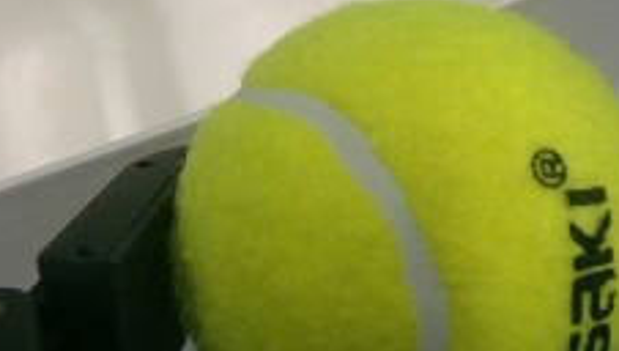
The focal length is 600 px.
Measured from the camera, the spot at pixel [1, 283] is 13.3 centimeters away.
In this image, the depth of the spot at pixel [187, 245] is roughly 8.2 centimeters.
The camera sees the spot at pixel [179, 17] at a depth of 31.0 centimeters.
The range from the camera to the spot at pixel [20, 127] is 28.4 centimeters.
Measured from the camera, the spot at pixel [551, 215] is 6.4 centimeters away.
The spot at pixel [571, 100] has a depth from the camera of 7.1 centimeters.
